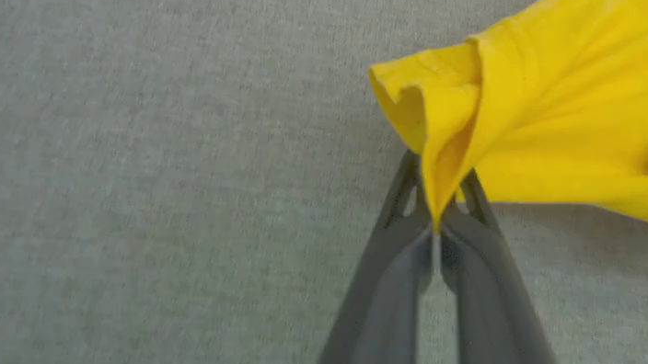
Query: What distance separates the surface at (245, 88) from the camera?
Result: 18.6 centimetres.
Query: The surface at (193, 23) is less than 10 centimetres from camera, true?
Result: No.
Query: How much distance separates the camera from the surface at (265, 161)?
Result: 17.7 centimetres.
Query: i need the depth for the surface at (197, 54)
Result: 19.0 centimetres.
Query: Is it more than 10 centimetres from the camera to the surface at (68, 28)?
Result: Yes.
